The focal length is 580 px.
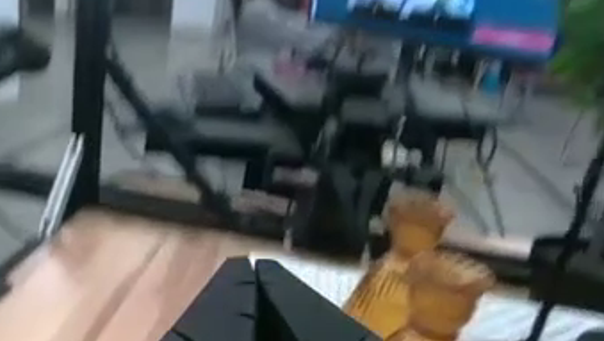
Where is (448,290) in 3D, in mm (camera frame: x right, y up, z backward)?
(65, -55, -279)

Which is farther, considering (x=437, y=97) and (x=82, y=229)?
(x=437, y=97)

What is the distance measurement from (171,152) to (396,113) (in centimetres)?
32.6

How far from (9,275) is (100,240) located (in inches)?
5.73

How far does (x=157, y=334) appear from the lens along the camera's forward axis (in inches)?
22.41

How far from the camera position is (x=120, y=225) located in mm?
799

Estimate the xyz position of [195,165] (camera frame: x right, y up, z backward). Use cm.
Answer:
(-15.3, 0.7, -81.3)

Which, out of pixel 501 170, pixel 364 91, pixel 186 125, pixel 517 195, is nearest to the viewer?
pixel 364 91

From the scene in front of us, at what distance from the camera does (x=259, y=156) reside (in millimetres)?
1118

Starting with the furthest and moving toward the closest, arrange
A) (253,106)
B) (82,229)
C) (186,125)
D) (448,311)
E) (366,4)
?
(366,4)
(253,106)
(186,125)
(82,229)
(448,311)

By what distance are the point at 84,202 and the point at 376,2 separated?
2.668ft

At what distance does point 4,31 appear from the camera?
0.908 metres

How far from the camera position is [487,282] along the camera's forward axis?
11.31 inches

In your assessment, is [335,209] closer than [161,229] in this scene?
Yes

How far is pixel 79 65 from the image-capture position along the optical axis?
760 mm

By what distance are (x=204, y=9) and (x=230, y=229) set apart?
3.322 meters

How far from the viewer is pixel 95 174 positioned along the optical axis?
0.819 metres

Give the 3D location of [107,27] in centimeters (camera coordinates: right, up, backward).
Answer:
(-25.8, 19.0, -74.5)

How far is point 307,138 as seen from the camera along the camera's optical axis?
1.154 meters

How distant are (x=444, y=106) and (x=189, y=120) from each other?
0.506m

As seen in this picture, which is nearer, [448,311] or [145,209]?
[448,311]

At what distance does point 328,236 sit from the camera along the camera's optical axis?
825mm

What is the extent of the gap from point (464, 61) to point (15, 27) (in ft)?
2.747
